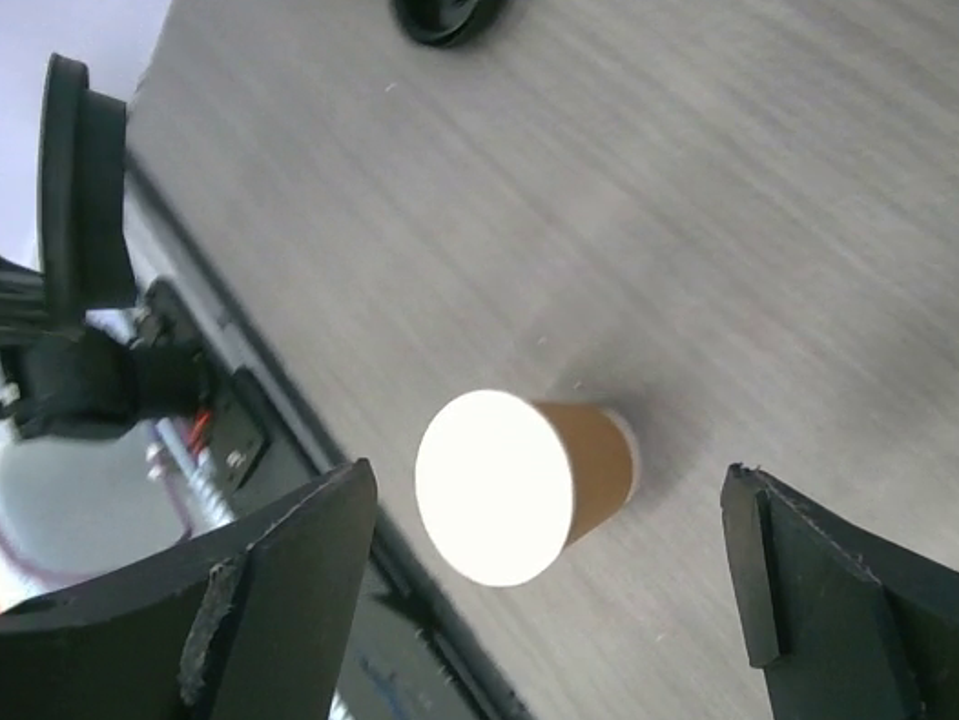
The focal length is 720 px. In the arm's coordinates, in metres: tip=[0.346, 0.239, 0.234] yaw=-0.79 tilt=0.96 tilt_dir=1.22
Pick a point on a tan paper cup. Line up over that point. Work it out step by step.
Tan paper cup: at (516, 476)
Going straight down, the gripper lands at: (801, 419)
Offset right in the image ≈ -0.100 m
Offset up in the image ≈ -0.025 m
Image right, in the arm's axes = (cos(yaw), sin(yaw)) = (cos(-0.79), sin(-0.79)) = (0.704, -0.710)
Image up, in the arm's axes = (-sin(yaw), cos(yaw)) = (0.710, 0.704)
Move = offset right × image right + offset up × image up = -0.100 × (0.704, -0.710) + (-0.025) × (0.710, 0.704) = (-0.088, 0.053) m
New position = tip + move = (0.346, 0.239) + (-0.088, 0.053) = (0.258, 0.292) m
Length of the move = √((-0.088)² + 0.053²) = 0.103 m
Lined up before the move (within 0.02 m)? 0.103 ≥ 0.02, so no
